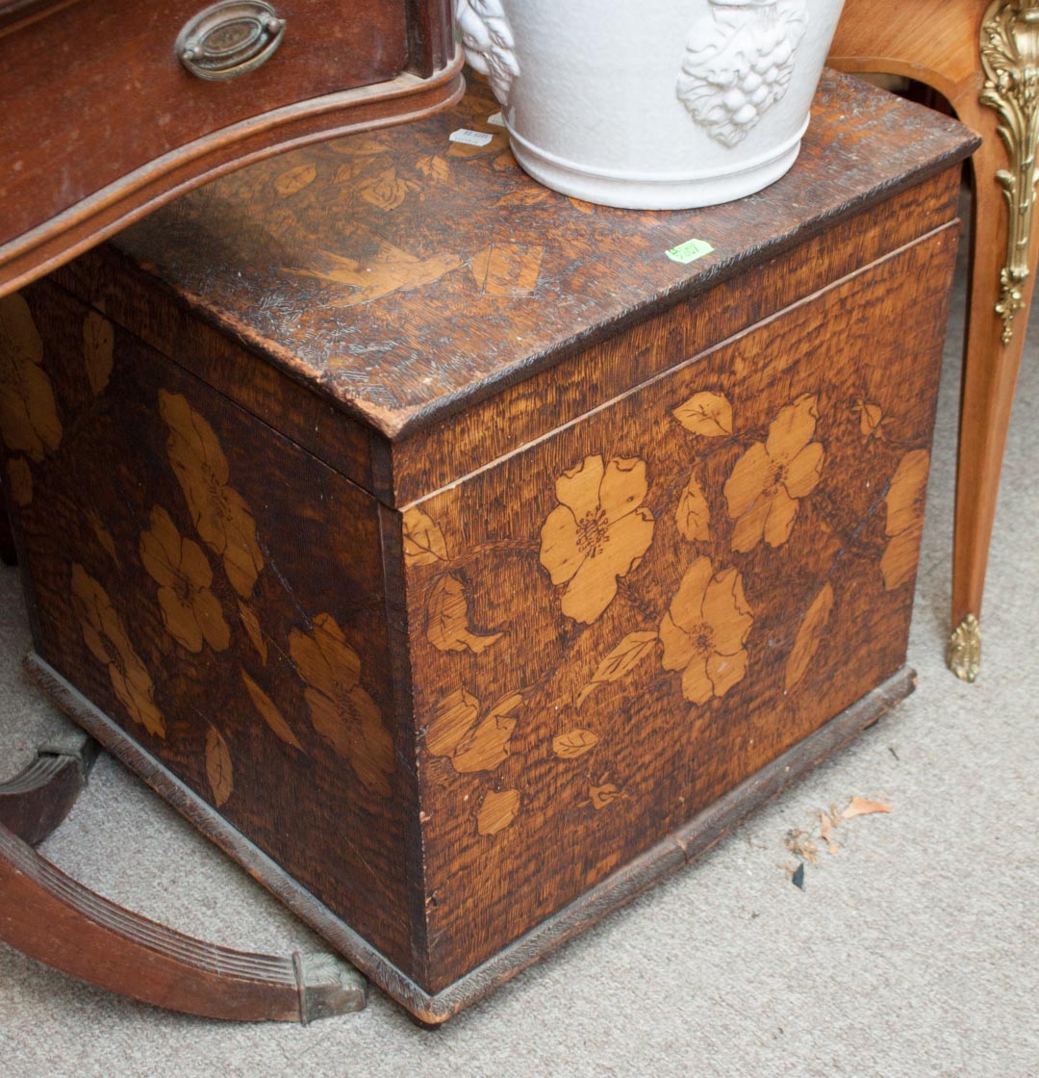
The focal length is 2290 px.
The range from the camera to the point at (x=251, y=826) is 5.7 ft.
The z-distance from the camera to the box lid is 4.8 ft.
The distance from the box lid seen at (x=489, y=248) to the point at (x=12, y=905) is 1.7 ft.
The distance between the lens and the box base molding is 5.4 ft.
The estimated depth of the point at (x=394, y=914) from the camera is 5.3 ft.
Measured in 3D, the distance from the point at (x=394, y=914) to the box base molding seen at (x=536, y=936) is 0.4 ft.
